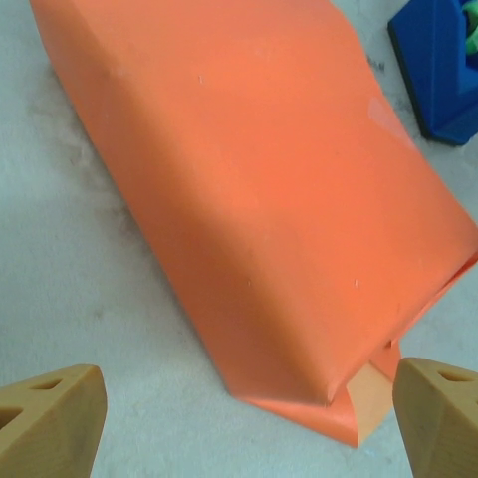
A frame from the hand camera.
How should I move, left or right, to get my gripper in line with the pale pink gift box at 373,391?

right

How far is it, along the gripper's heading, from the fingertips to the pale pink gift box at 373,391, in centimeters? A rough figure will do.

11

